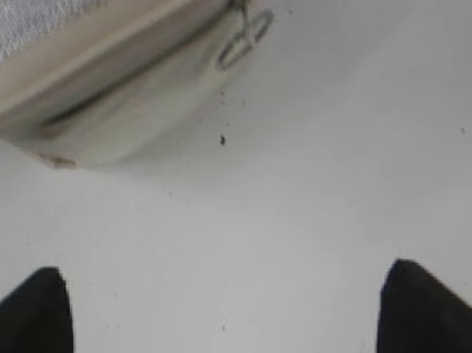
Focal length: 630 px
Which way, and how far, should the hand shift sideways to be centered on the bag at (59, 27)? Tell me briefly.
Estimate: 0.051 metres to the left.

What's the remaining forward stroke to the bag at (59, 27)? Tell me briefly.
0.105 metres forward.

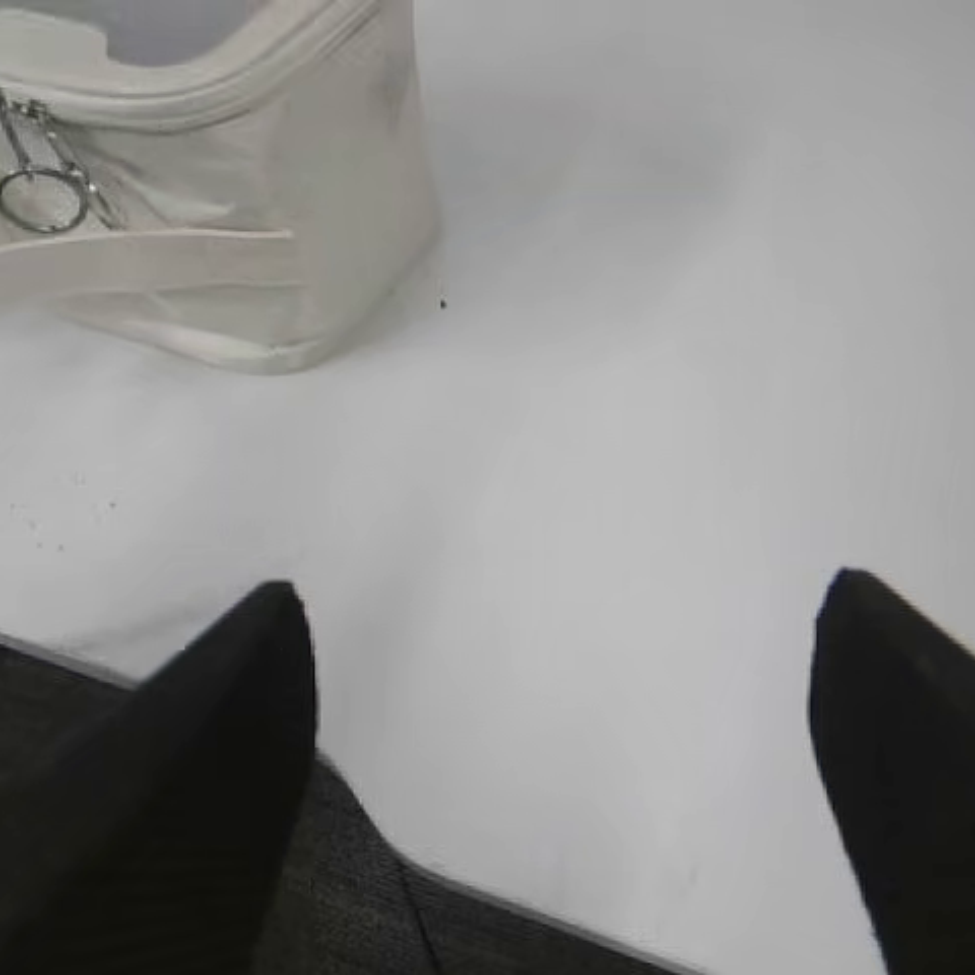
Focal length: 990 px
Which way, and how far, should the hand shift sideways to be centered on the bag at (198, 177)? Tell me briefly.
Estimate: 0.123 metres to the left.

What's the remaining forward stroke to the bag? Tell me briefly.
0.258 metres forward.

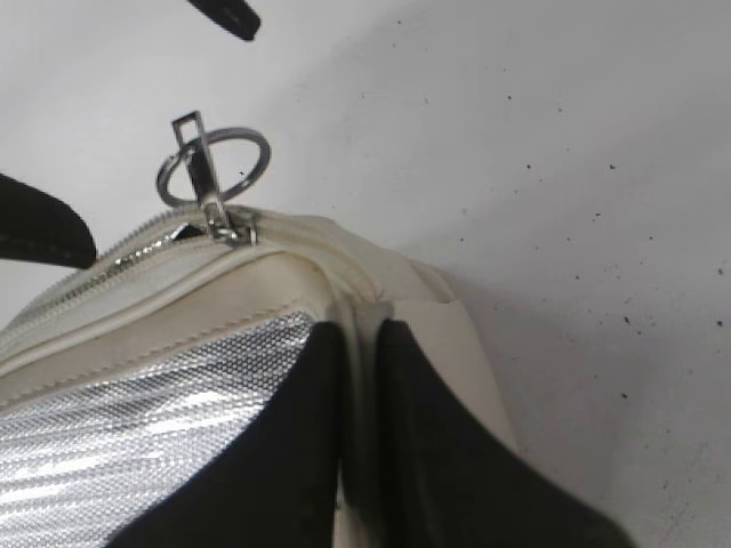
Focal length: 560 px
Which way, and how far, should the hand shift sideways to be centered on the bag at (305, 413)? Tell me briefly.
Estimate: 0.009 metres to the left.

